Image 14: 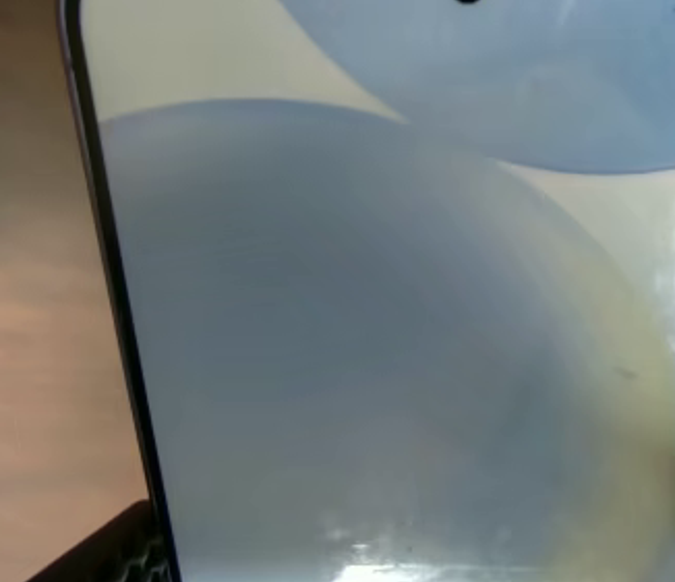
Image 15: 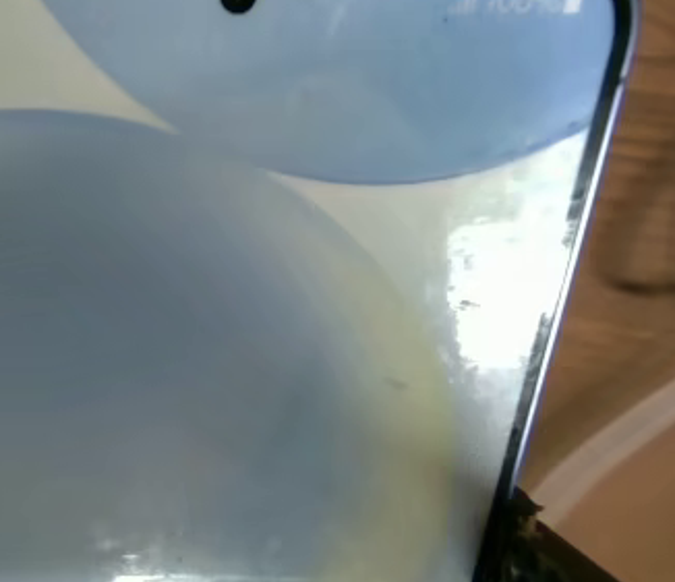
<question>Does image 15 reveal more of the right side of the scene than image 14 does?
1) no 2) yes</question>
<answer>2</answer>
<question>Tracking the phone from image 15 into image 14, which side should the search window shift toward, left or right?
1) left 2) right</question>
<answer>2</answer>
